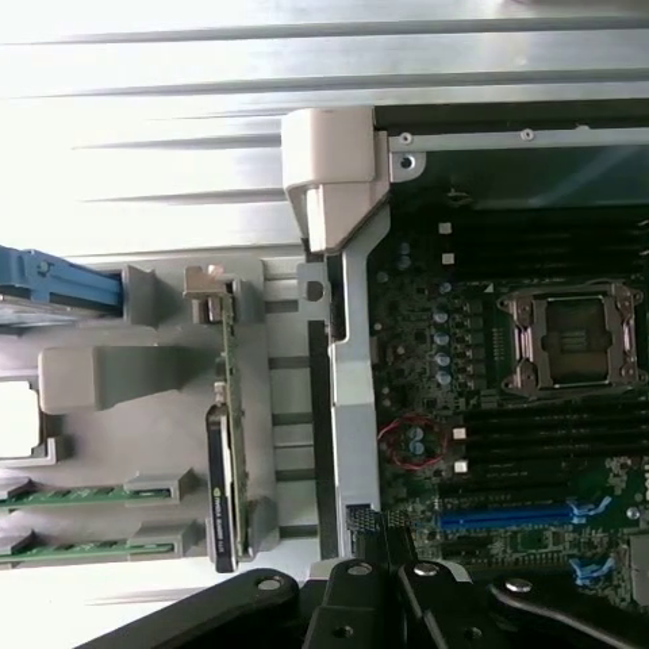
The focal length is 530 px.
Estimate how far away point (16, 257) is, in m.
0.223
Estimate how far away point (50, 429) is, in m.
0.360
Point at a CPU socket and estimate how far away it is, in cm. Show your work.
Pixel: (573, 330)
Edge pixels: (515, 344), (634, 335)
Size in the image = √((634 - 515)² + (344 - 335)²) = 119 px
Real size ≈ 8.3 cm
Distance = focal length · real size / size in the image = 530 · 8.3 / 119 = 37.0 cm
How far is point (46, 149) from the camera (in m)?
0.377
